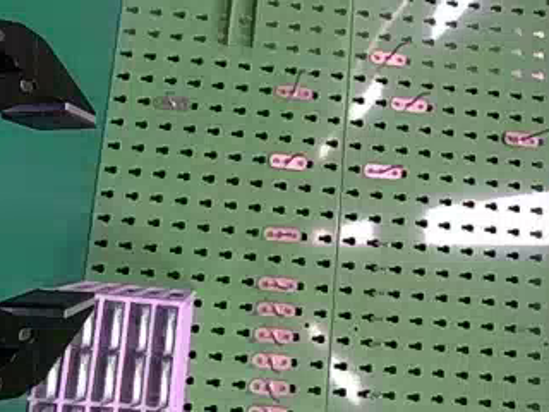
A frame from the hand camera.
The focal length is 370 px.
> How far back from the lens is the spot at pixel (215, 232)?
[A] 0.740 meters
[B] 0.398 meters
A
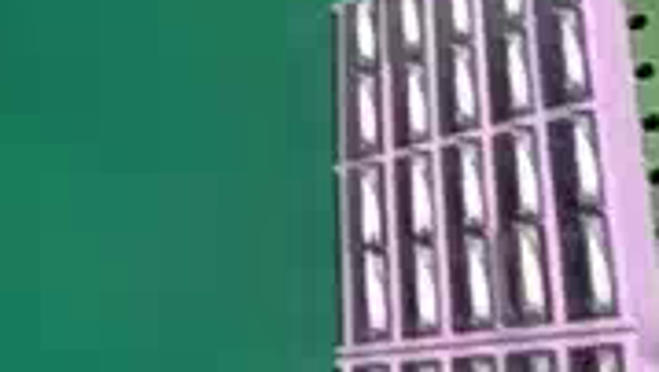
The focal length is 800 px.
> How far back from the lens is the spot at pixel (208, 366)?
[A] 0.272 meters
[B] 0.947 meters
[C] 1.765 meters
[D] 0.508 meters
D
